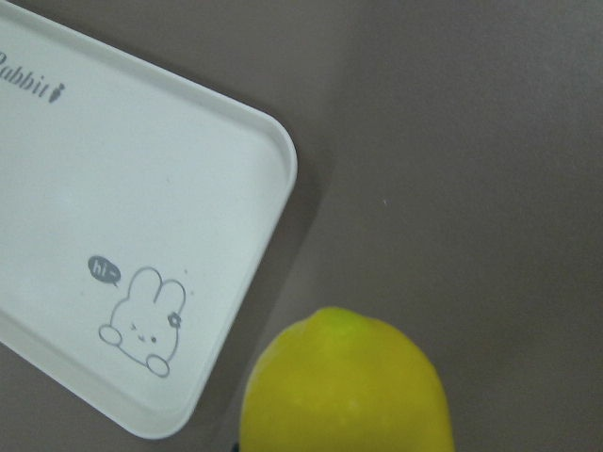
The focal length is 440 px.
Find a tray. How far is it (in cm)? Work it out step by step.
Location: (145, 183)
Opposite edges: (30, 362), (157, 68)
Size in pixels = sqrt((157 - 30)^2 + (362 - 68)^2) = 320 px
Real size: about 22.5 cm
Distance from the camera = focal length * real size / size in pixels = 440 * 22.5 / 320 = 30.9 cm
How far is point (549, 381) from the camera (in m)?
0.23
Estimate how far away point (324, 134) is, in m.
0.27
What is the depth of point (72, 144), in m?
0.31
